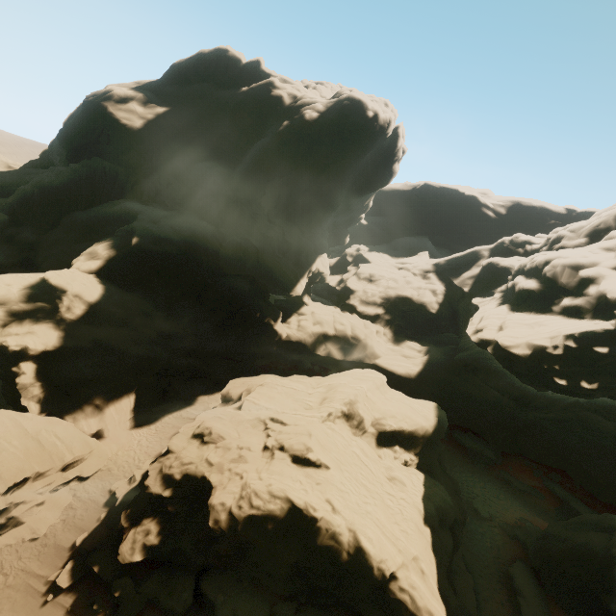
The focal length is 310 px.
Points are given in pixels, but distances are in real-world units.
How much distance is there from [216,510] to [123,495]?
26.1 ft

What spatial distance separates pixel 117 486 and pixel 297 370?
843 inches

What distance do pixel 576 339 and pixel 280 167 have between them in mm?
32182

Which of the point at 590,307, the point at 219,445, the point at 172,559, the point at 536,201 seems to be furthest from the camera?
the point at 536,201

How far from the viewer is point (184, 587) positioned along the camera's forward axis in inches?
585

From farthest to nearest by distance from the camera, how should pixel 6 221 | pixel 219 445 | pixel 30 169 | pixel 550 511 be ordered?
pixel 30 169, pixel 6 221, pixel 550 511, pixel 219 445

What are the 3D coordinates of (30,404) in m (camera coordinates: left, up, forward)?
(18.30, -6.37, 20.30)

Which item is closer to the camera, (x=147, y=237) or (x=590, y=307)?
(x=590, y=307)

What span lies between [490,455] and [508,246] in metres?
29.6

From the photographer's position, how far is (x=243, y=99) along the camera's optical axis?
41625 millimetres

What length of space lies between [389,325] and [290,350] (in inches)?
566

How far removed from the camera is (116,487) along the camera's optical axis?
64.4ft

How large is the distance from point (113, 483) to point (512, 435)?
36017mm

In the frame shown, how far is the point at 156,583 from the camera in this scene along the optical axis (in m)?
14.9

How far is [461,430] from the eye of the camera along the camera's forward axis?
33.6 meters

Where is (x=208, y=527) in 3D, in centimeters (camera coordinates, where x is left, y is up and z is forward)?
(482, -1064, 1490)

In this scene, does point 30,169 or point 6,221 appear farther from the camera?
point 30,169

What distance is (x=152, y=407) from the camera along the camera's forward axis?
88.4ft

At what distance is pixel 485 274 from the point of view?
4144 cm

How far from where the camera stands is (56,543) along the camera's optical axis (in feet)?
55.2

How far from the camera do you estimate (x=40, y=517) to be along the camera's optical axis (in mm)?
17703

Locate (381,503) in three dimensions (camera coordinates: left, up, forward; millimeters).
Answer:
(-3903, -10384, 16328)

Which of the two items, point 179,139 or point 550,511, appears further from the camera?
point 179,139
